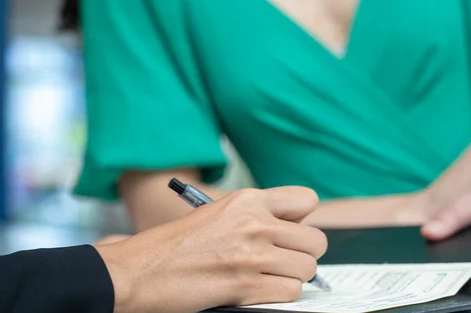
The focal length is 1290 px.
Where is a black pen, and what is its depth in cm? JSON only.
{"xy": [202, 200], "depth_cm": 98.1}
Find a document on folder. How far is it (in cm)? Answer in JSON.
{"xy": [378, 286], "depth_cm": 94.9}
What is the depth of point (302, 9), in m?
1.329
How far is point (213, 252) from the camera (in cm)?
90.2
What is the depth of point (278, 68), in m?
1.301
